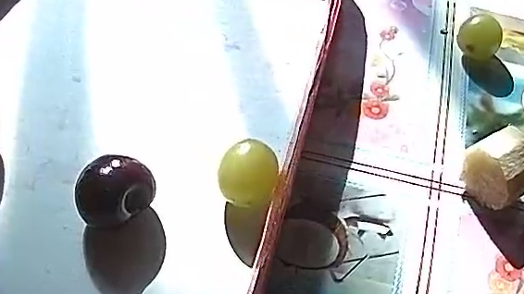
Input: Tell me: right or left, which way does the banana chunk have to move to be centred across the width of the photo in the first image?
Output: left
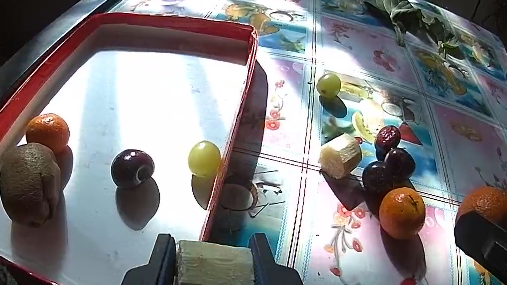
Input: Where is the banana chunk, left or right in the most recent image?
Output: right
